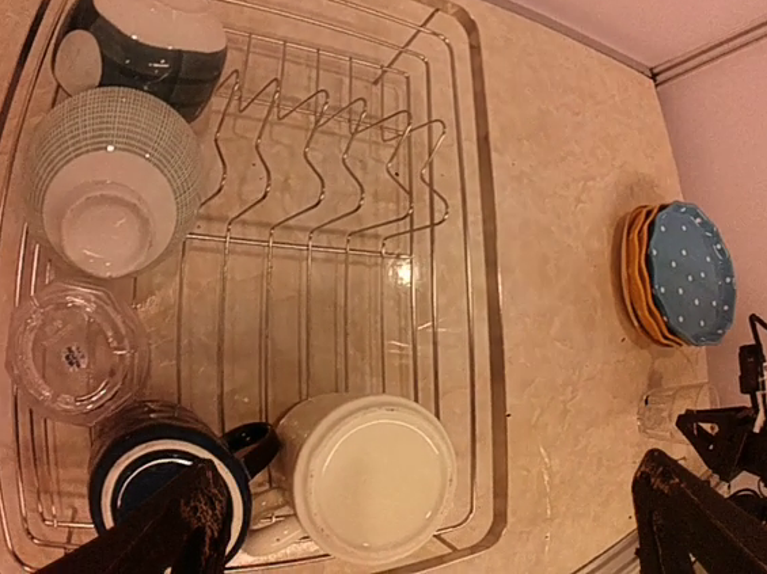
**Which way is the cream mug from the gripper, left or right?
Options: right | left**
left

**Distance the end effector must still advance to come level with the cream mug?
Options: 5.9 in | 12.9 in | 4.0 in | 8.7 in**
4.0 in

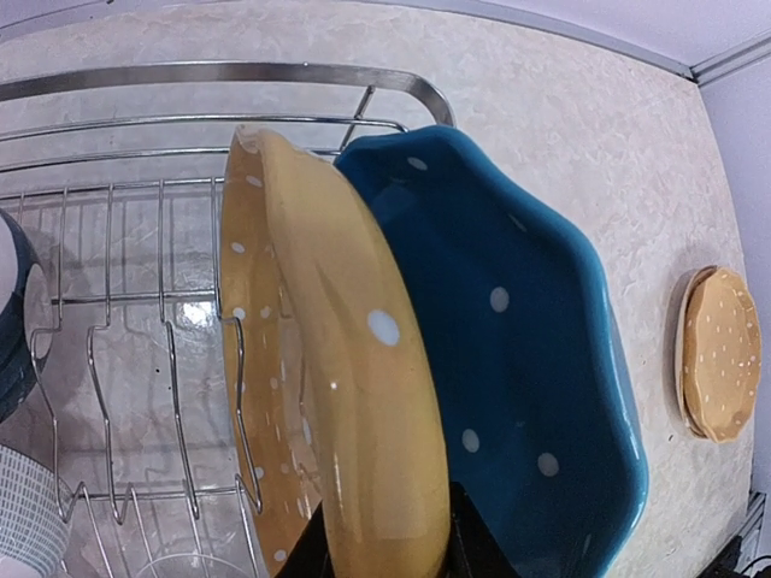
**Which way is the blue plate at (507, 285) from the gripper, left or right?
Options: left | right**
right

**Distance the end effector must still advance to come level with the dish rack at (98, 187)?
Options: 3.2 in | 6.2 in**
6.2 in

